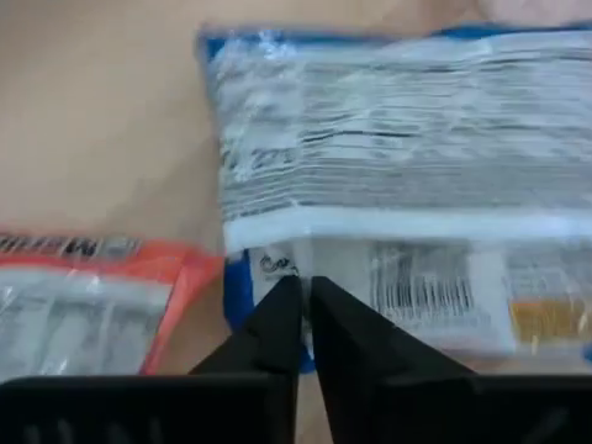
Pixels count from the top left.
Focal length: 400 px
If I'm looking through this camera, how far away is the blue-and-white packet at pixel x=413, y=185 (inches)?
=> 5.2 in
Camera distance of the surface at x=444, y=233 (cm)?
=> 13.0 cm
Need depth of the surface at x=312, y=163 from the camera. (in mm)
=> 128 mm
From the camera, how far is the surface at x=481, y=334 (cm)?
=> 12.8 cm
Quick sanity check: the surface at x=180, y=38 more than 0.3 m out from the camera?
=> no
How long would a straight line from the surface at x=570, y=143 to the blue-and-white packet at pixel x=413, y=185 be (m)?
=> 0.059 m
